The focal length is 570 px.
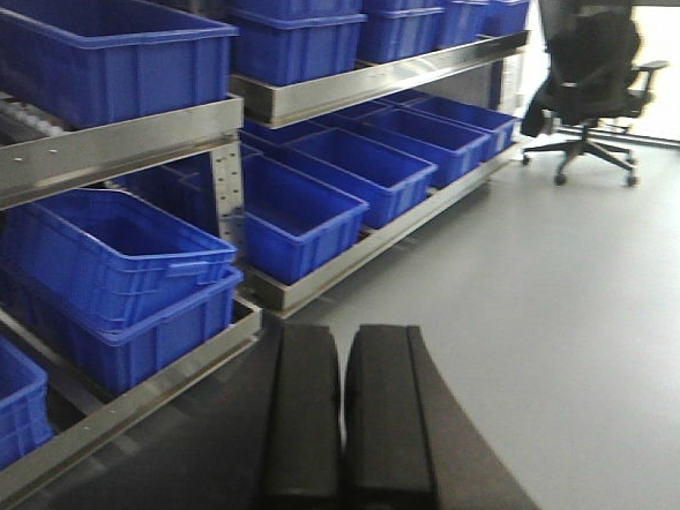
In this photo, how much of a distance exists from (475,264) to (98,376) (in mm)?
1390

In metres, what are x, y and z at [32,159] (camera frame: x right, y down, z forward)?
(-0.488, -0.152, 0.899)

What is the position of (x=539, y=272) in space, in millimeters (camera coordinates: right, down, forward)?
(717, 64, 2086)

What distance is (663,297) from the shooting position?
2.080 metres

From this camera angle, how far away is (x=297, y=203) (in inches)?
81.11

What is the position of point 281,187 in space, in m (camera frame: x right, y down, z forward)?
(-0.215, -0.248, 2.078)

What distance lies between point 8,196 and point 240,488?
38.08 inches

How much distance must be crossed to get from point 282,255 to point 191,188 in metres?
0.349

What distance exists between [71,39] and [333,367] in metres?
0.987

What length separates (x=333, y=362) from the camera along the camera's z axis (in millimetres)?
107

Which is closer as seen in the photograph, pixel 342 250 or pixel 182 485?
pixel 182 485

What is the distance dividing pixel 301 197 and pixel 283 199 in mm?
91

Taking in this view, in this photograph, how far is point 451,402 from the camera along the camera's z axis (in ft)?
0.314

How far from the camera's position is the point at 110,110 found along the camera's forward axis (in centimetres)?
101.6

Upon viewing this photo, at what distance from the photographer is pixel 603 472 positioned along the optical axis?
1.350 metres

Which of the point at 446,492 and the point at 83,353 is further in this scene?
the point at 83,353

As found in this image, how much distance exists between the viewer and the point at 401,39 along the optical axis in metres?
1.833

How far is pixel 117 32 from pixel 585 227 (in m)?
2.026

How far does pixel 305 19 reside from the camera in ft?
4.482

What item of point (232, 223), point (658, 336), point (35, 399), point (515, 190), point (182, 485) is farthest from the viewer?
point (515, 190)

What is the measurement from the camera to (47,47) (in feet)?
3.258

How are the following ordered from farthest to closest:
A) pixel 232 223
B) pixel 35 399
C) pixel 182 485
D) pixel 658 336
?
1. pixel 658 336
2. pixel 232 223
3. pixel 35 399
4. pixel 182 485

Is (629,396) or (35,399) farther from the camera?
(629,396)
